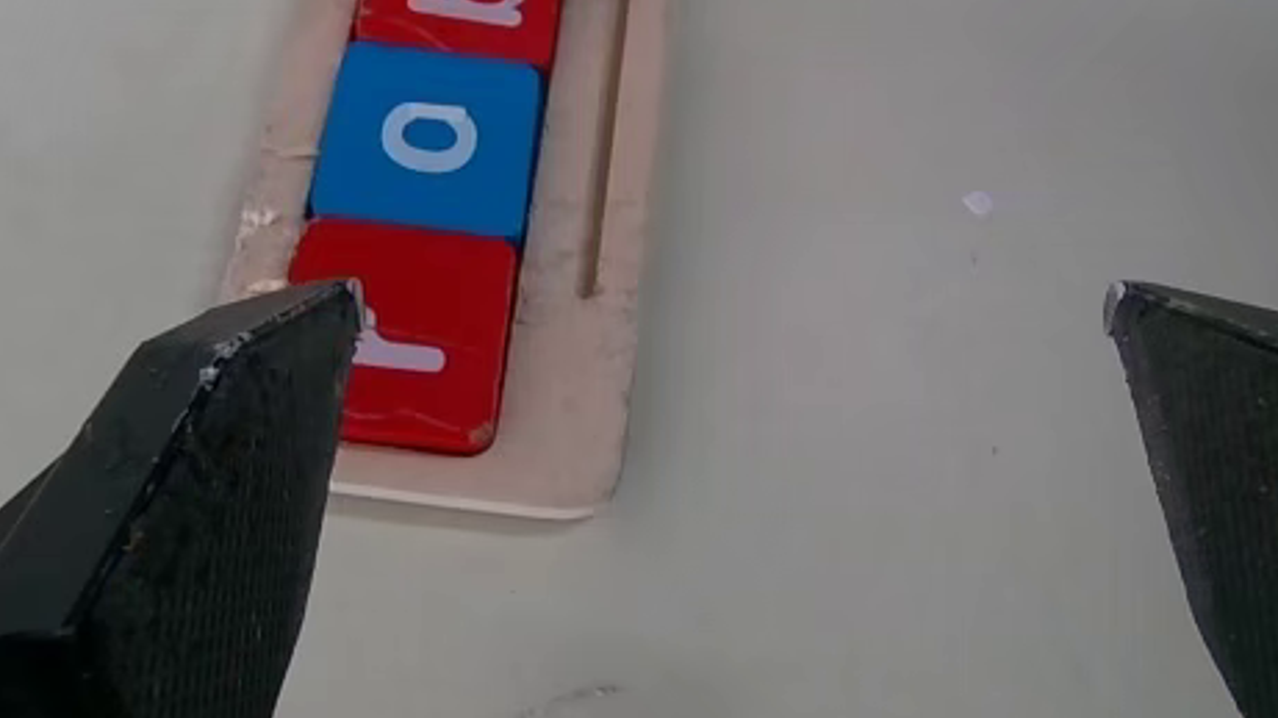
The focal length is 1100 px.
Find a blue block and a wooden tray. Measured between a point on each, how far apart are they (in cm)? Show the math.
Blue block: pixel (431, 137), depth ≈ 15.8 cm
Wooden tray: pixel (555, 456), depth ≈ 14.5 cm
Difference in the image plane ≈ 4.7 cm
Depth difference = 15.8 − 14.5 = 1.3 cm
Total distance = √(difference in the image plane² + depth difference²) = √(4.7² + 1.3²) = 4.9 cm
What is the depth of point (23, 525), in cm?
6.2
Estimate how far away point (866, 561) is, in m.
0.151
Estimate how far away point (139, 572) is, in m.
0.061
